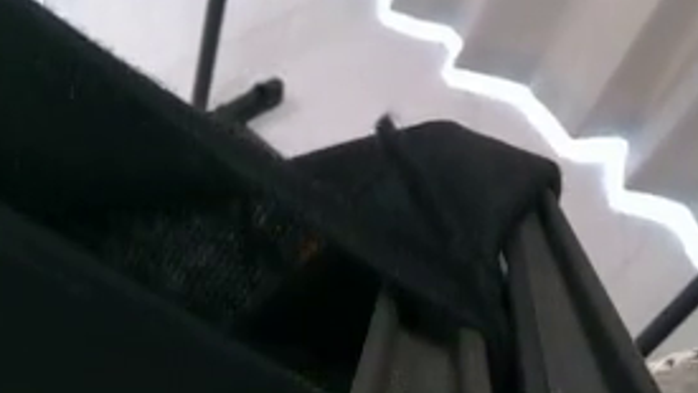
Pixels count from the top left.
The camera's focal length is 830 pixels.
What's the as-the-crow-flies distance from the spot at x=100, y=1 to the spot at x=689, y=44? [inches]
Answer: 40.1 inches
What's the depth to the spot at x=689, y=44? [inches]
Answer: 51.0 inches
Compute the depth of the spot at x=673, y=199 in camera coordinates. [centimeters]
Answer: 143.1 centimeters
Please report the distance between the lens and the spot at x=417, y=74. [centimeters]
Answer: 157.9 centimeters
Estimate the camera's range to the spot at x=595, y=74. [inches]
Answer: 55.6 inches
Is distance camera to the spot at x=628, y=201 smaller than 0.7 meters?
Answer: no
